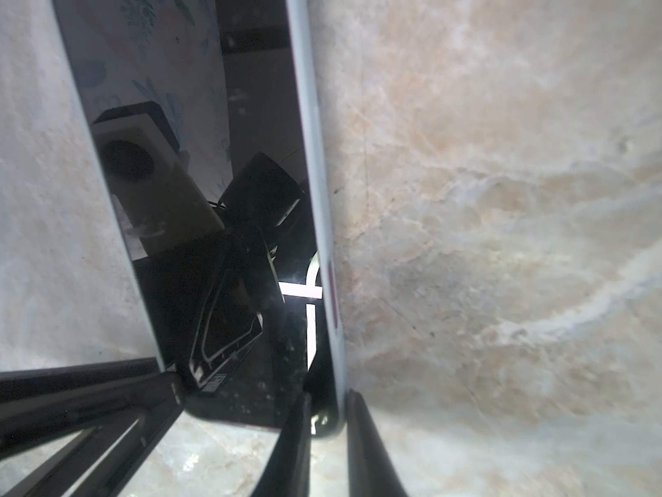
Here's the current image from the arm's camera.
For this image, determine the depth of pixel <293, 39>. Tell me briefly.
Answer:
About 7.4 centimetres from the camera.
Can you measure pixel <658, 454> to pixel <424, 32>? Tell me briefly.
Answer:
About 12.6 centimetres apart.
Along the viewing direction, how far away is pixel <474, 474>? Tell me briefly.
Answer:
Estimated at 9.7 centimetres.
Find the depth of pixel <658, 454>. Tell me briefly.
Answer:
Close to 8.0 centimetres.
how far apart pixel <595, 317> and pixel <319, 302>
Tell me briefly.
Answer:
It comes to 7.6 centimetres.
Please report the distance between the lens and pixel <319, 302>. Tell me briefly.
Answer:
That's 9.1 centimetres.
